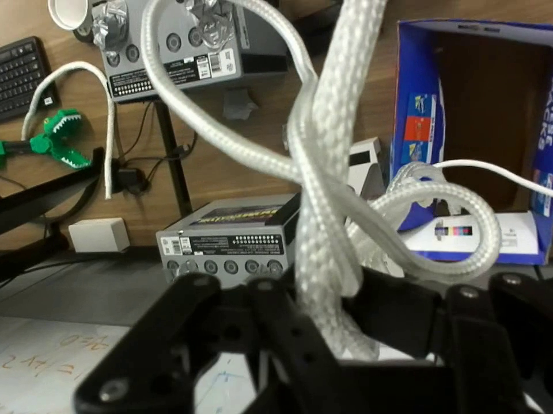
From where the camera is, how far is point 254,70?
0.61 metres

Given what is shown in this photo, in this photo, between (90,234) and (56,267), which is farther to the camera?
(56,267)

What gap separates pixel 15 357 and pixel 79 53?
64.2 centimetres

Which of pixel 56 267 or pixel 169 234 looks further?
pixel 56 267

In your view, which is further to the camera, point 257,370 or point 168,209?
point 168,209

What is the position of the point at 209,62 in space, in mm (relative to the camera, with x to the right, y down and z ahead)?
(-94, -202, 584)

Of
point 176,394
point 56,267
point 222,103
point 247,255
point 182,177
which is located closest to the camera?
point 176,394

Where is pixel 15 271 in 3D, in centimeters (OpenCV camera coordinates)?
(-62.4, 15.6, 96.4)

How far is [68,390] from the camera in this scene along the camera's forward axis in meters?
0.59

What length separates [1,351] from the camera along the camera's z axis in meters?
0.74

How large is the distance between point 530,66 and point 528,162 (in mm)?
134

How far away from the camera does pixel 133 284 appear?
94.9 cm

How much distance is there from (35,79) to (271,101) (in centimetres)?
60.2

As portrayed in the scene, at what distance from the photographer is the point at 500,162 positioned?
2.208 feet

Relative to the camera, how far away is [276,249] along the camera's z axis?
2.071 ft

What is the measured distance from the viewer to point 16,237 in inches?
45.58

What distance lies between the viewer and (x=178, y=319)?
4.12 inches

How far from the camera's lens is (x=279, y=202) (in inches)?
30.08

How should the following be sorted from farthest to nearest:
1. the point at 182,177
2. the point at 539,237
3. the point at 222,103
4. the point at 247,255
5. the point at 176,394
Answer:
the point at 182,177 > the point at 222,103 > the point at 247,255 > the point at 539,237 > the point at 176,394

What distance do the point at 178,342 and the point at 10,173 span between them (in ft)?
4.09

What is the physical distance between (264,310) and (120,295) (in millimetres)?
878

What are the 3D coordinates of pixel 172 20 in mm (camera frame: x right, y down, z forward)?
(-146, -262, 584)
